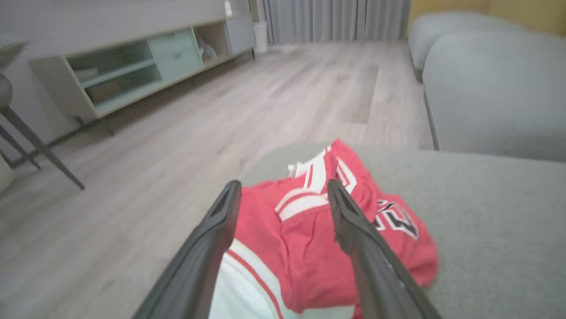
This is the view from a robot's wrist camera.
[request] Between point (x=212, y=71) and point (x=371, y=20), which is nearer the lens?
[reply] Point (x=212, y=71).
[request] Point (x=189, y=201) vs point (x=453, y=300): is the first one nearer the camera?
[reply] No.
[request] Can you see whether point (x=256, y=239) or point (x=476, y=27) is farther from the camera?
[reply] Point (x=476, y=27).
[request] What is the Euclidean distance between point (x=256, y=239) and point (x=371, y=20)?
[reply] Around 3.578m.
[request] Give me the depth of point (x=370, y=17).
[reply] Around 2.819m.
